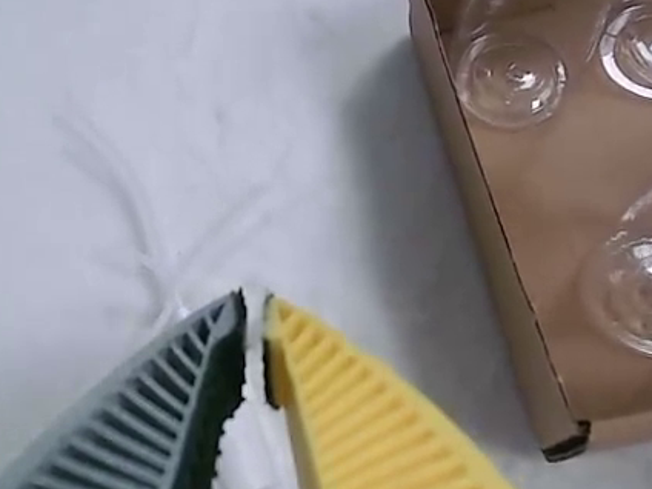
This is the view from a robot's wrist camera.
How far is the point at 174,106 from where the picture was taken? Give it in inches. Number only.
10.4

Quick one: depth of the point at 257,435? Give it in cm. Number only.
21.1

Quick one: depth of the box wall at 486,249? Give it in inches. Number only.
8.1

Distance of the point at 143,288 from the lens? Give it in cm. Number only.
23.6

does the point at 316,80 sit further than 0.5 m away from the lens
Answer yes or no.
No.

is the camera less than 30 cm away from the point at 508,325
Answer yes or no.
Yes.

